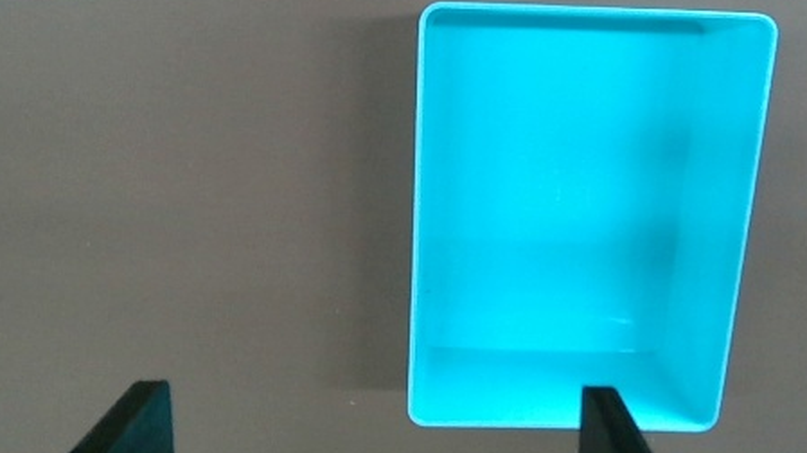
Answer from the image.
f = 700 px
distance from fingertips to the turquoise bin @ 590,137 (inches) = 17.6
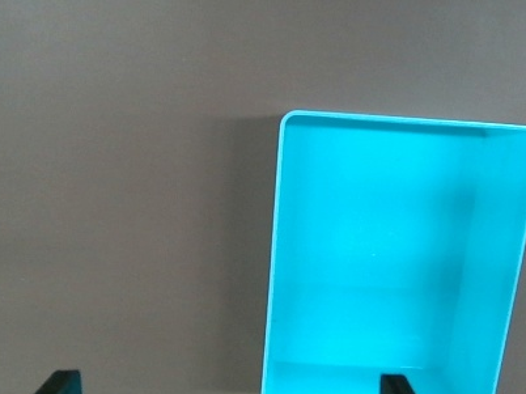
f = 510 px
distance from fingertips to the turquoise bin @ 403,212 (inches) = 17.4
